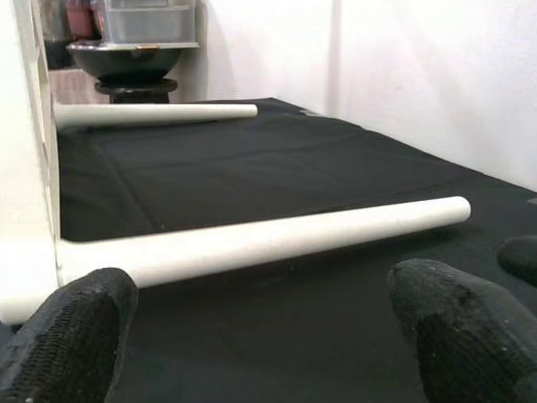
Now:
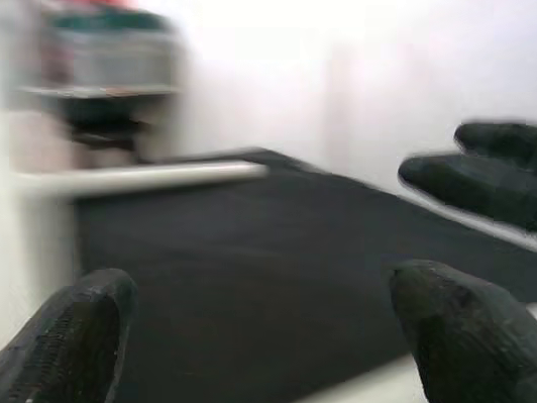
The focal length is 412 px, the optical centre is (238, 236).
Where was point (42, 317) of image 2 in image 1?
on the gripper
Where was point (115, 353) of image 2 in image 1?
on the gripper
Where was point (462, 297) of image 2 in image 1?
on the gripper
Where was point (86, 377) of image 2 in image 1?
on the gripper
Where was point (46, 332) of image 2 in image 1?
on the gripper
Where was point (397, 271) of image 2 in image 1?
on the gripper
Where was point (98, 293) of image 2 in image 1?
on the gripper
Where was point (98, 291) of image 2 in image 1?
on the gripper
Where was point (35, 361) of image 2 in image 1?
on the gripper
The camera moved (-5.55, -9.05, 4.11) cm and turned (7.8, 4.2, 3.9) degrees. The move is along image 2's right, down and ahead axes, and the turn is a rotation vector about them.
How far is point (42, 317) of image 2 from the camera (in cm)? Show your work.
Same point in image 1: it moves with the camera, so can't triangulate
Depth by eye: about 7.1 cm
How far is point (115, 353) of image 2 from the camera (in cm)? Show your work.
Same point in image 1: it moves with the camera, so can't triangulate
Depth by eye: about 8.1 cm
